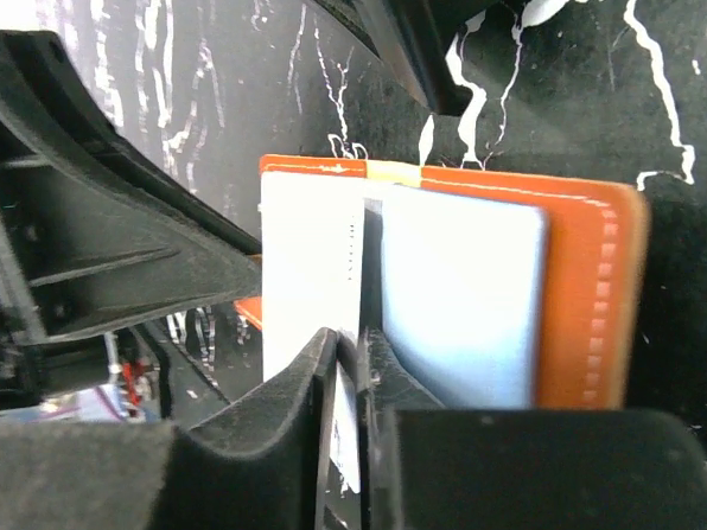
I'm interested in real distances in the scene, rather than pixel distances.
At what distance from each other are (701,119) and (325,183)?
0.09 m

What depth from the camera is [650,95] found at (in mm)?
95

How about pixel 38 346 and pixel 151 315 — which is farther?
pixel 38 346

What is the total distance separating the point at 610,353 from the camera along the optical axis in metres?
0.09

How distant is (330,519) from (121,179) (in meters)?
0.16

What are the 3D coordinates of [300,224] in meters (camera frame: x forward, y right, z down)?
(0.162, -0.016, -0.013)

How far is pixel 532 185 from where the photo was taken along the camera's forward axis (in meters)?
0.09

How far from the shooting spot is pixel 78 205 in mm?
174

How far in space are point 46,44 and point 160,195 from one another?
64 mm

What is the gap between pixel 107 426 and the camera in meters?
0.04

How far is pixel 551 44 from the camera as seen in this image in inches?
4.31

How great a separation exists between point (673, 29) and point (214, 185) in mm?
206

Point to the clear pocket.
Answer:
[463,297]

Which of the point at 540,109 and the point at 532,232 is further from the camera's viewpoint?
the point at 540,109

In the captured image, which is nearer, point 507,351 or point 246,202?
point 507,351

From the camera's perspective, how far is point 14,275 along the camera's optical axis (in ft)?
0.56

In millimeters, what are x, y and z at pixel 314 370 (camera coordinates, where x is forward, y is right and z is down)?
(116, -9, 24)

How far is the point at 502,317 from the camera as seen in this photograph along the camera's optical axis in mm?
99

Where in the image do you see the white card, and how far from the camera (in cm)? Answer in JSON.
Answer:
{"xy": [309, 261], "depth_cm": 15.9}
